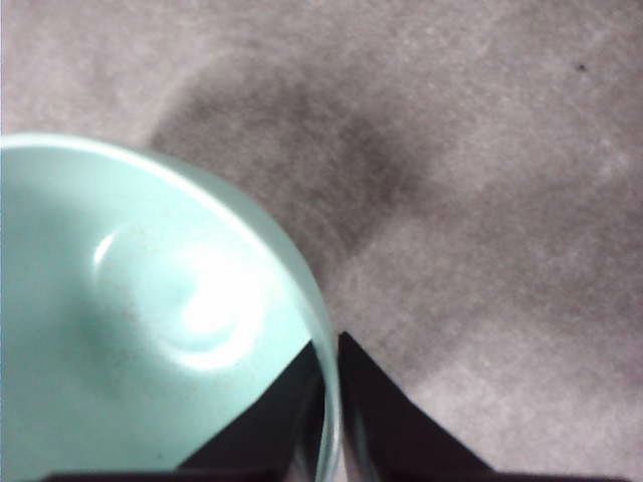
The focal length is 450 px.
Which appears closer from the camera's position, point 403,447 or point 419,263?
point 403,447

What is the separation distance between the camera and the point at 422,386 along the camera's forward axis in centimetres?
14.6

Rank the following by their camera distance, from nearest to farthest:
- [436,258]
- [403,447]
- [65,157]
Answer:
1. [403,447]
2. [65,157]
3. [436,258]

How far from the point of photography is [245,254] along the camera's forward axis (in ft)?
0.483

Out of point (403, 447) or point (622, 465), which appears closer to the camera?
point (403, 447)

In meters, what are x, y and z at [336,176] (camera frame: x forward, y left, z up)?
(0.135, -0.002, 0.019)

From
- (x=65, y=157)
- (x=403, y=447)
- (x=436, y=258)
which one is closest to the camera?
(x=403, y=447)

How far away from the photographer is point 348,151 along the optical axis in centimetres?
13.2

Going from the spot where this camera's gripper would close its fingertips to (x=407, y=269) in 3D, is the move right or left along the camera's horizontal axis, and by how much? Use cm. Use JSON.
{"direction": "right", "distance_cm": 2.3}

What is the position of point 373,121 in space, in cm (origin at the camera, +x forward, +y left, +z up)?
(12.7, -1.2, 3.3)

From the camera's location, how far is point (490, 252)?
129 millimetres

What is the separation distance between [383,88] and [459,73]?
2.0cm

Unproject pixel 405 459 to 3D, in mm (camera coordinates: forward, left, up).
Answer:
(69, -11, -33)

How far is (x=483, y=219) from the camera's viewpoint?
0.416 feet

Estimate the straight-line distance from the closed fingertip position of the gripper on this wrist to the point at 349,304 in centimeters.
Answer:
2.4

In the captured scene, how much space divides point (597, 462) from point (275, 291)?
112 millimetres

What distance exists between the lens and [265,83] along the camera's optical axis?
13.2 centimetres

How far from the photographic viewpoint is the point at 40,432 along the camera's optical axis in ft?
0.453

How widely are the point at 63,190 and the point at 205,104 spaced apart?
4.7 centimetres

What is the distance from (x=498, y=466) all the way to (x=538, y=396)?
0.096ft

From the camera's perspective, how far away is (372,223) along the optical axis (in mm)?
136

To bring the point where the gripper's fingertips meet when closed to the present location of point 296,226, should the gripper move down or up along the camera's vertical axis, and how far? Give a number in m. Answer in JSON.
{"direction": "up", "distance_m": 0.034}

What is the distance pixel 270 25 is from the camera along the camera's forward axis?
0.127 meters

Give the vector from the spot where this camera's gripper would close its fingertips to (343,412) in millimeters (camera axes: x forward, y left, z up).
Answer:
(-21, -2, -9)

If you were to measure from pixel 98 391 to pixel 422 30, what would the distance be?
0.491 ft
